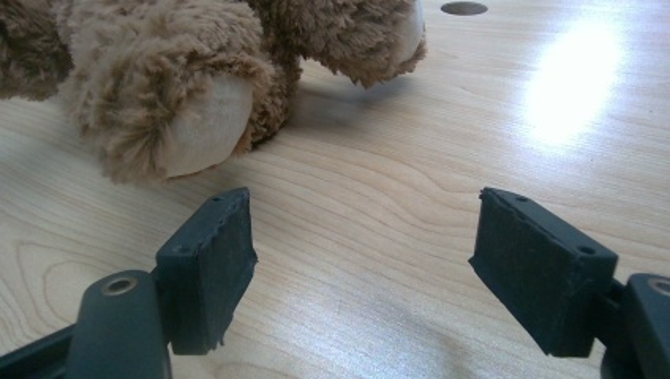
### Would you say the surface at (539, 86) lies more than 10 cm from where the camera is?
Yes.

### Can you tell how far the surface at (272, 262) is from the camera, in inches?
6 in.

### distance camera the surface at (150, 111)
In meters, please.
0.13 m.

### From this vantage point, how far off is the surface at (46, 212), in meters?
0.18 m.

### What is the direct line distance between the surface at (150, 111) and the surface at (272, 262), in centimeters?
8 cm.

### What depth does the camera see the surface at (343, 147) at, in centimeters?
20 cm.

